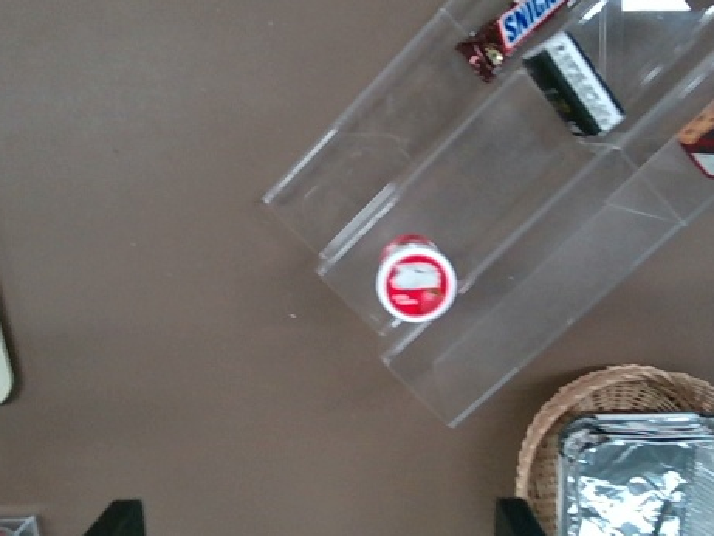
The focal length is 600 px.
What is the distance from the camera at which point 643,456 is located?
1.805ft

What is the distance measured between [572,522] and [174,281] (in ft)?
1.501

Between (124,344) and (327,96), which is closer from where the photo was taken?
(327,96)

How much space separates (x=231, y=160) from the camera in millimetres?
580

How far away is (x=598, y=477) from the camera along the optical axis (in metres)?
0.558

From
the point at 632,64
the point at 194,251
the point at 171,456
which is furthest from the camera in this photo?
the point at 171,456

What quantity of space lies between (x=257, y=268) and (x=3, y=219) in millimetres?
260

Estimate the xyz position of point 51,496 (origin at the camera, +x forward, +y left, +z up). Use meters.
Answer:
(0.654, 0.342, -0.256)

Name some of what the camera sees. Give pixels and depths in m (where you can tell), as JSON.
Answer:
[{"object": "wicker basket", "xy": [541, 443], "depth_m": 0.573}, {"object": "clear acrylic stepped shelf", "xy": [508, 220]}, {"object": "brown table", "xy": [168, 112], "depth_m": 0.574}, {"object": "red-lidded canister", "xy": [417, 278], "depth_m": 0.417}, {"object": "small dark box", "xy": [572, 82], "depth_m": 0.420}]

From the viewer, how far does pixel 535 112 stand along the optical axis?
0.481 meters

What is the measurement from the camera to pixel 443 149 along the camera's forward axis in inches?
19.21

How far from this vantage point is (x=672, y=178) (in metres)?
0.424

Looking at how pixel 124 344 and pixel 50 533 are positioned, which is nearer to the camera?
pixel 124 344

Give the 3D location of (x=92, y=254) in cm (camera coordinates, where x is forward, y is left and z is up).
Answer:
(60.2, 26.7, 1.3)

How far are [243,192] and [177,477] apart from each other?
1.054ft

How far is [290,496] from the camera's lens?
2.108 feet

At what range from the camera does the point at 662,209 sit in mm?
428

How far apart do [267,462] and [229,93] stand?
0.381 metres
